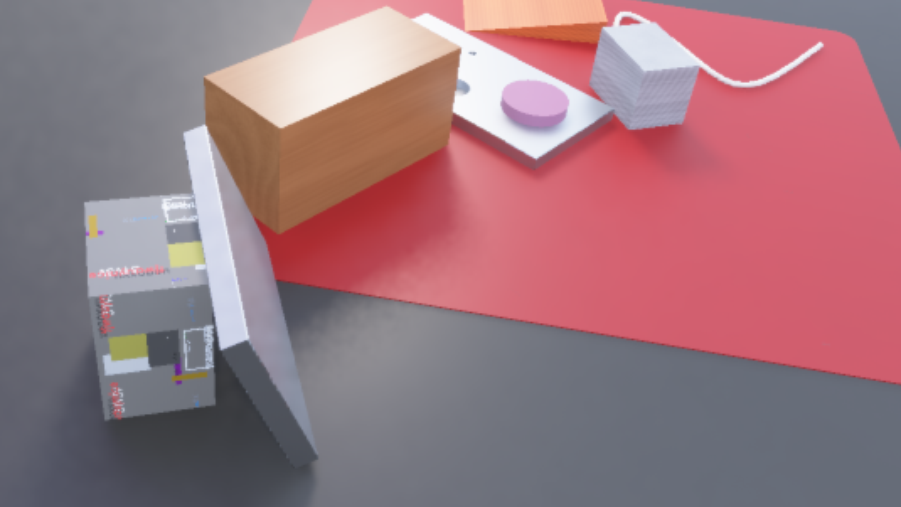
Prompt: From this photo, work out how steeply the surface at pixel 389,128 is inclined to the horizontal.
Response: 90°

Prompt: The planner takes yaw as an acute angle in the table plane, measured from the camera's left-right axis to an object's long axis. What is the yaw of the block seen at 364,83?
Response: 48°

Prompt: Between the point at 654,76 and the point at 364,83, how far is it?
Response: 20 cm

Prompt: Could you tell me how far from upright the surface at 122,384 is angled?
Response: 0°

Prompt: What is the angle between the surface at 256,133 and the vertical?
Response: 0°

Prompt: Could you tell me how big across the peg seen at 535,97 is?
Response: 4 cm

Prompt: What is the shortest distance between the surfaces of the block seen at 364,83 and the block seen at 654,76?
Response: 12 cm

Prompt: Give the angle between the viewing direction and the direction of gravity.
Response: 50°

